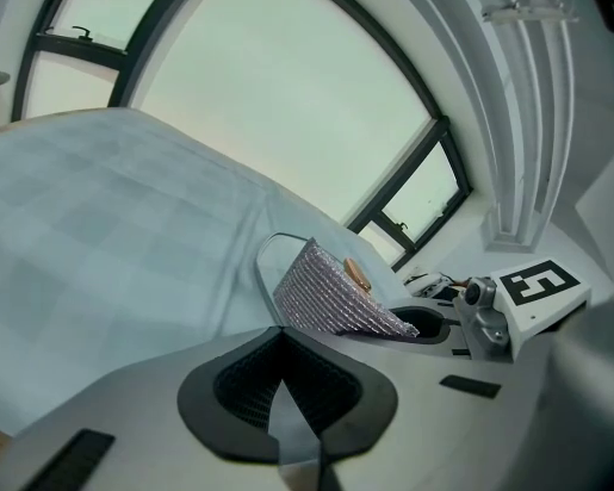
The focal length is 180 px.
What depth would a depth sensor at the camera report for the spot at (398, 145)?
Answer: 44.1 inches from the camera.
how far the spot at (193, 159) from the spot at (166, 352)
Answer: Just about 18.2 inches.
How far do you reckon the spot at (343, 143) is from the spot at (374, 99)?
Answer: Approximately 13.5 inches.
